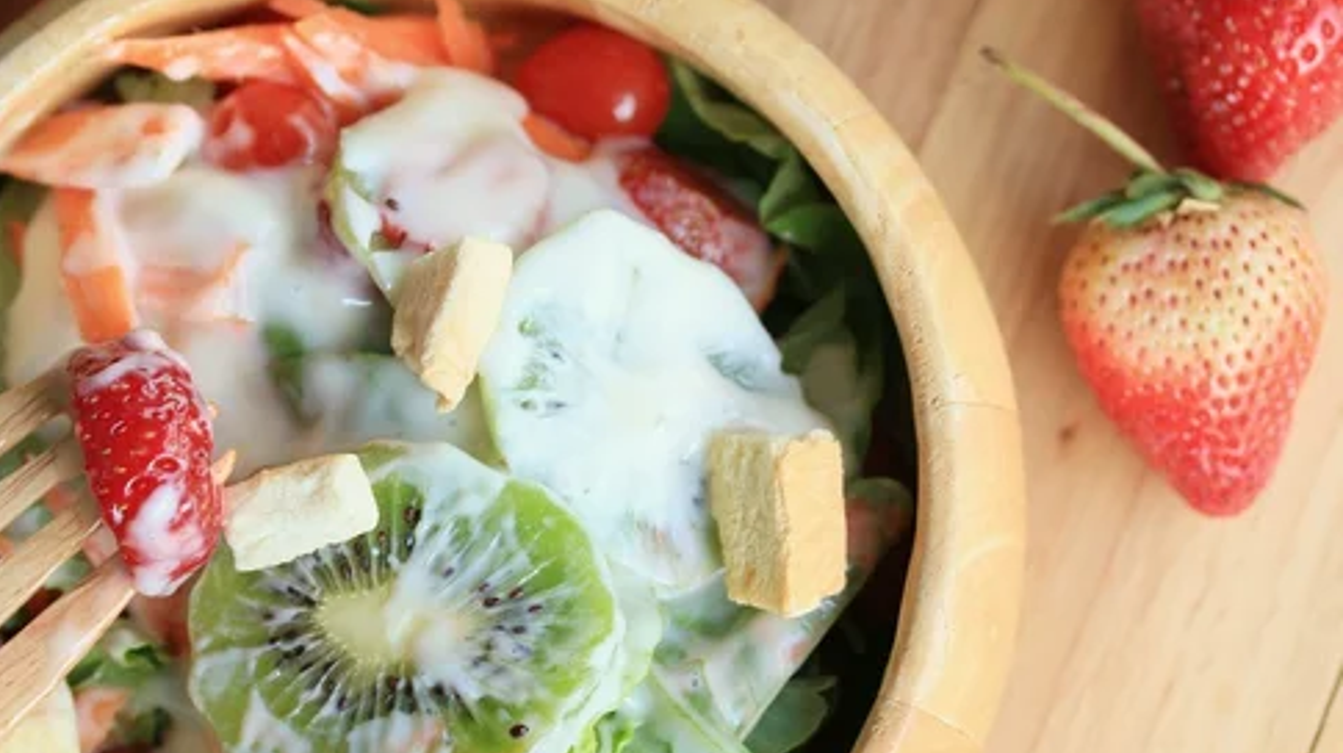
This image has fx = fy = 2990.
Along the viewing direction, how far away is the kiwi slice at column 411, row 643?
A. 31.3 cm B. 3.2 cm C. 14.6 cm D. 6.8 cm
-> A
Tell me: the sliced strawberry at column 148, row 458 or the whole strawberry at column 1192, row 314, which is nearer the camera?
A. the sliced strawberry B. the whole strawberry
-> A
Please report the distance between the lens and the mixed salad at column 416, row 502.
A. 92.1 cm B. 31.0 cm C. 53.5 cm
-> B
